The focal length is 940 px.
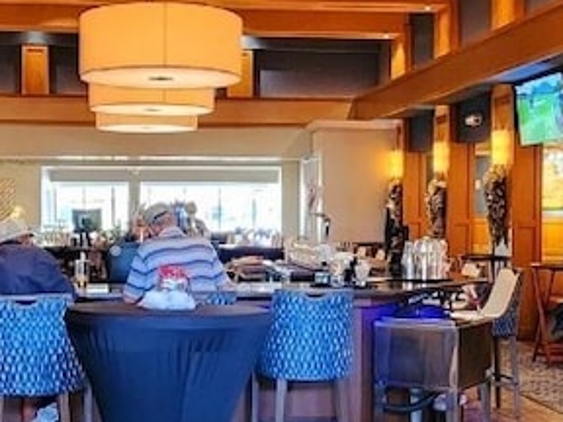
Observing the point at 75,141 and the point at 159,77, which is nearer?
the point at 159,77

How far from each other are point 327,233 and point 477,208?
2259mm

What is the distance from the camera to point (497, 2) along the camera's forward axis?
11391mm

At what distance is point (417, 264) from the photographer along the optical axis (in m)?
6.42

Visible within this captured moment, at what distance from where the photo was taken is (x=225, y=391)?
9.49 feet

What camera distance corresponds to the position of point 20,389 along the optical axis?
4463 mm

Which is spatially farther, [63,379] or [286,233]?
[286,233]

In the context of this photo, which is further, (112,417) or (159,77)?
(159,77)

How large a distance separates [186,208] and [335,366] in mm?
6221

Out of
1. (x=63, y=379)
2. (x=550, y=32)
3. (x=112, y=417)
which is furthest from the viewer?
(x=550, y=32)

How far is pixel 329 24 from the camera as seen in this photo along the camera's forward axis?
14.6 m

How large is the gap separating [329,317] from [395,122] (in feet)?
35.6

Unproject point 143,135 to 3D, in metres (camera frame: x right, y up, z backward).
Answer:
(-2.39, 1.30, -16.29)

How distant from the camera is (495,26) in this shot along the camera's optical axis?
37.6ft

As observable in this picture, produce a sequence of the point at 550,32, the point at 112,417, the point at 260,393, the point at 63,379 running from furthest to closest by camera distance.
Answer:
the point at 550,32 → the point at 260,393 → the point at 63,379 → the point at 112,417

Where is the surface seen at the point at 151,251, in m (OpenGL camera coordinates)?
(-0.68, -0.21, -4.91)

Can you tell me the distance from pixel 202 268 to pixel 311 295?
0.60 metres

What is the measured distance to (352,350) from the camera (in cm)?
530

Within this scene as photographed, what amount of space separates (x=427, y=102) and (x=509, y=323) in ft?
21.9

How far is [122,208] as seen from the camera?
58.4ft

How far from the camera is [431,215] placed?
531 inches

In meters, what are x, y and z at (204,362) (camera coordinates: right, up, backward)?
(-0.23, -0.45, -2.79)

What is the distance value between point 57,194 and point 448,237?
25.1 ft
